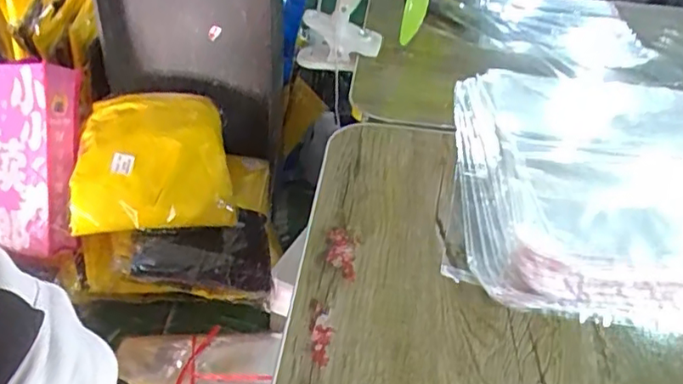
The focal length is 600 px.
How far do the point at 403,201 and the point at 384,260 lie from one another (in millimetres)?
104

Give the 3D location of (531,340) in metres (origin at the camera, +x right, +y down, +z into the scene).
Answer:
(0.163, 0.127, 0.518)

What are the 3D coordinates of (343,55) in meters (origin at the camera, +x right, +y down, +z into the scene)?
(0.003, -0.208, 0.919)

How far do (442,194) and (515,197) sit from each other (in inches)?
3.34

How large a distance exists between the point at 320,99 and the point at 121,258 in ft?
1.61

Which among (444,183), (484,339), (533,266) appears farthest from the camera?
(444,183)

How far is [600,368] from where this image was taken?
0.50 meters

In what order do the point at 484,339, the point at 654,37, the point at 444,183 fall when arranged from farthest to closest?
the point at 654,37
the point at 444,183
the point at 484,339

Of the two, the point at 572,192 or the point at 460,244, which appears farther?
the point at 572,192

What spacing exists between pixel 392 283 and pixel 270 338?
48.7cm

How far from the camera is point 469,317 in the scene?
20.67 inches

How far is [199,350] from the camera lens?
96.2cm

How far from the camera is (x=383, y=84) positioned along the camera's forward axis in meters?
0.90

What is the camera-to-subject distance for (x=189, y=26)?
1.04 metres

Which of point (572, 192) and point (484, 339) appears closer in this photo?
point (484, 339)

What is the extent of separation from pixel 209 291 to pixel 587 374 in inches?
23.83

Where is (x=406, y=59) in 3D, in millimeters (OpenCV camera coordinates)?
(105, -214, 970)

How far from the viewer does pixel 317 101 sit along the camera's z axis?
3.958 feet

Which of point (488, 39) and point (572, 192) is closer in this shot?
point (572, 192)

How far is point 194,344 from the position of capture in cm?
95.4

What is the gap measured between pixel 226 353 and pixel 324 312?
0.53 m

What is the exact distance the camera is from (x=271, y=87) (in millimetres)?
1111

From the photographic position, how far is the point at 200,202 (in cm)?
94.8
